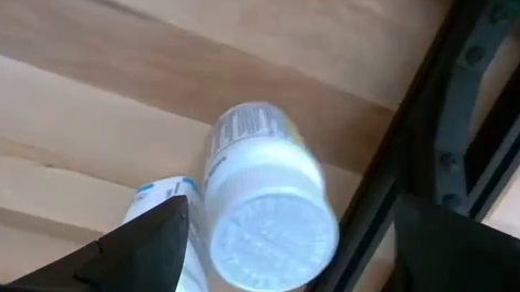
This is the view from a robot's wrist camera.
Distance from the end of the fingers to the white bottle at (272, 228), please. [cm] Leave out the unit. 1.8
